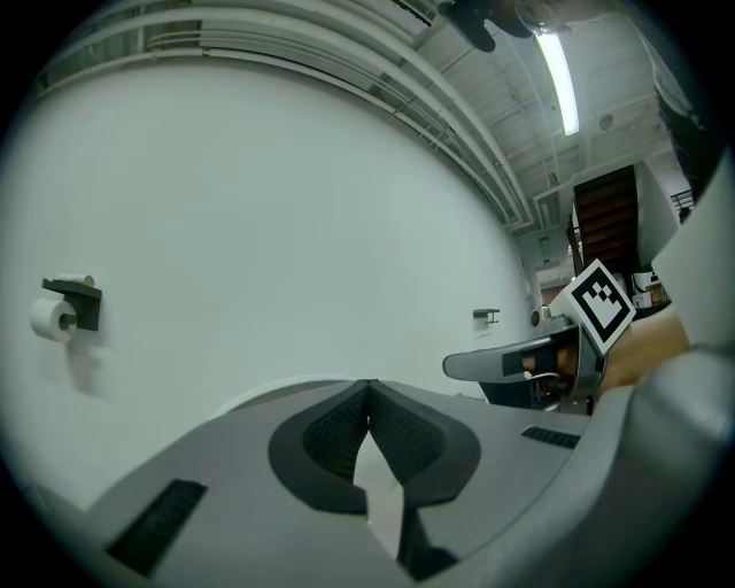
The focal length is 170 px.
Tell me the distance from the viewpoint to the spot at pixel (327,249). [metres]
0.52 m, roughly.
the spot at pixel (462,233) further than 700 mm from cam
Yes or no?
Yes
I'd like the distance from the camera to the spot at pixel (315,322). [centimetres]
Estimated at 46 cm.
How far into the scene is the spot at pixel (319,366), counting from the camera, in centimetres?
Maybe 44 cm.
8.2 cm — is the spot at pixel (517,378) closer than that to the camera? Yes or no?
No
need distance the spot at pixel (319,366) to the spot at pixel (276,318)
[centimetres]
roughly 17 cm
